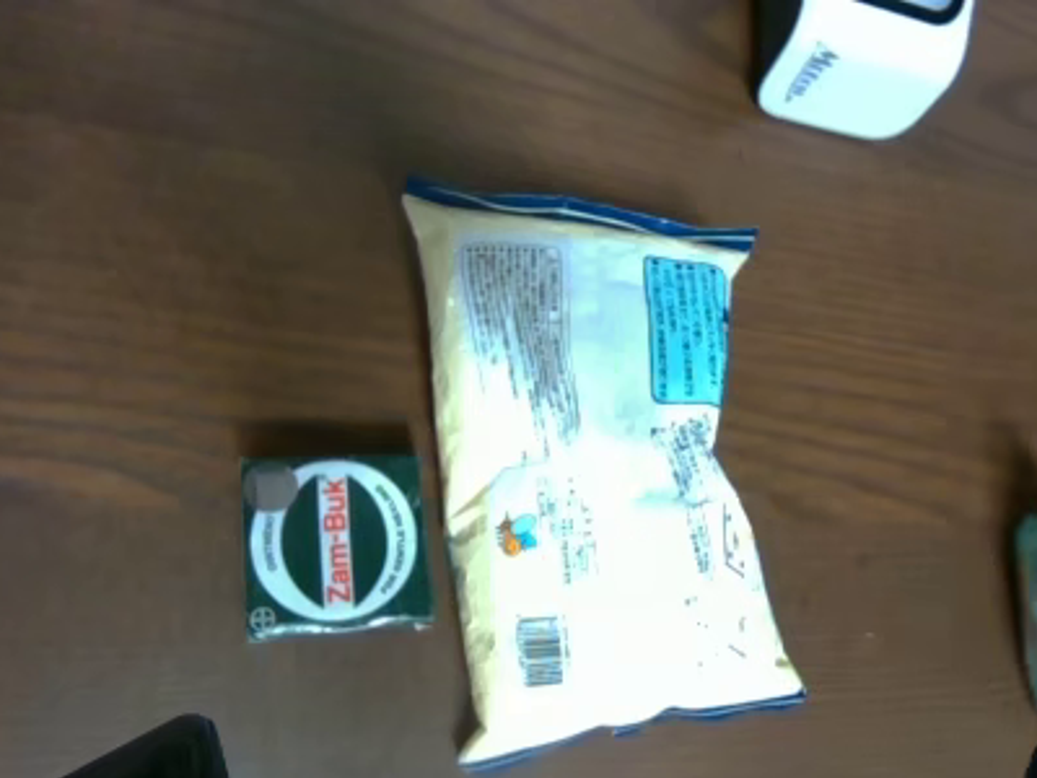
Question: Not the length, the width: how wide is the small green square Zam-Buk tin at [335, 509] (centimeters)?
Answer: 6.0cm

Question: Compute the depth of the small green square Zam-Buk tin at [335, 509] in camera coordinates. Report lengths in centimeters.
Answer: 29.5cm

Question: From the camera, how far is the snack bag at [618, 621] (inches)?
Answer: 12.0in

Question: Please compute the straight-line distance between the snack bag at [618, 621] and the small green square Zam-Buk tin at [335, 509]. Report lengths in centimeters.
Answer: 10.7cm

